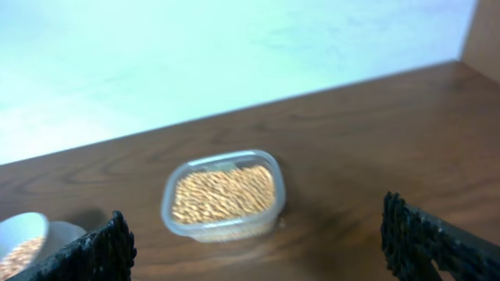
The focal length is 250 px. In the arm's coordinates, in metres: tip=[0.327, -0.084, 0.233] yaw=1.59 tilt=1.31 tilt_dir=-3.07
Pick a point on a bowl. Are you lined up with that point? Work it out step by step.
Bowl: pixel (252, 225)
Going straight down, the gripper lands: below the picture
Error right in the picture: about -0.028 m
Error up in the picture: about 0.116 m
Picture right, in the arm's axes = (cos(yaw), sin(yaw)) = (cos(1.59), sin(1.59)) = (-0.019, 1.000)
Picture up, in the arm's axes = (-sin(yaw), cos(yaw)) = (-1.000, -0.019)
Move = error right * picture right + error up * picture up = -0.028 * (-0.019, 1.000) + 0.116 * (-1.000, -0.019) = (-0.115, -0.030) m
Goal = tip + move = (0.327, -0.084) + (-0.115, -0.030) = (0.212, -0.114) m
Length of the move = sqrt((-0.115)^2 + (-0.030)^2) = 0.119 m
Lined up (within 0.02 m)? 0.119 >= 0.02, so no
